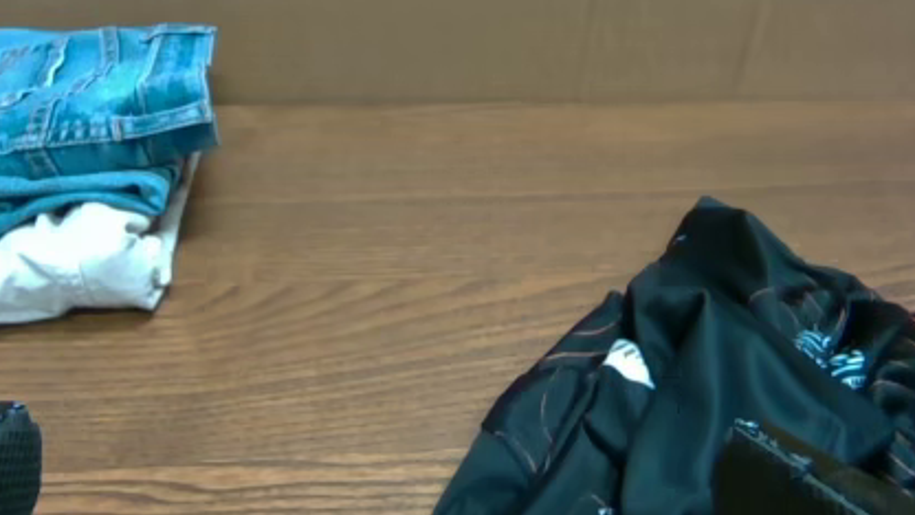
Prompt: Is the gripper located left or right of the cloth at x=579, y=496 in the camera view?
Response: left

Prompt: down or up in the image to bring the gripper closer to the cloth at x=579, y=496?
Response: down

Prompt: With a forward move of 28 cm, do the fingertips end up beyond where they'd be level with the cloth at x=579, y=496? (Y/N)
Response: Y

